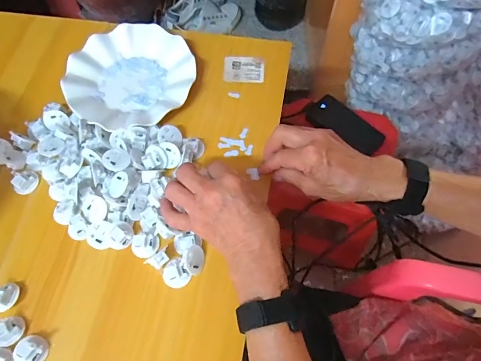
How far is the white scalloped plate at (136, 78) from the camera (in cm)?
50.3
